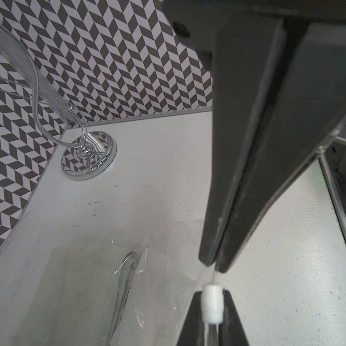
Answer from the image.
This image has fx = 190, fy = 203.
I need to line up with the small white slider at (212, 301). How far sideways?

7 mm to the right.

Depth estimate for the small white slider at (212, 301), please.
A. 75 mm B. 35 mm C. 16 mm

A

